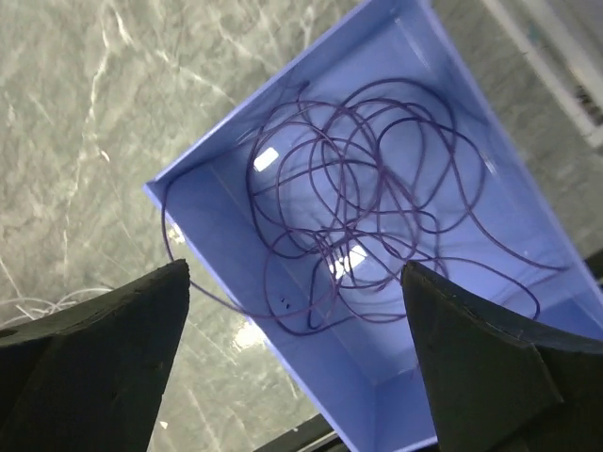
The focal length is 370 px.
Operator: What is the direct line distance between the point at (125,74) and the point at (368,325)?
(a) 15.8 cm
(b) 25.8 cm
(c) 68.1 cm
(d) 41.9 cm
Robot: b
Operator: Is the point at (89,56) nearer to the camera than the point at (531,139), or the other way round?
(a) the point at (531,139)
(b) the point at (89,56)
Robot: a
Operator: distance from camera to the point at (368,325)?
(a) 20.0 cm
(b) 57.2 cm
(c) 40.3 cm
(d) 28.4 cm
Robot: d
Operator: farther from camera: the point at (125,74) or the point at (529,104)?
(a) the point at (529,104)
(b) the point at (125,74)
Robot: b
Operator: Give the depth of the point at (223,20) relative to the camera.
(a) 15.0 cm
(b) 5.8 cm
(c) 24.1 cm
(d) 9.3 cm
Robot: c
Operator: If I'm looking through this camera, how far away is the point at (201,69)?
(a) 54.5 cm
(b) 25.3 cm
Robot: b
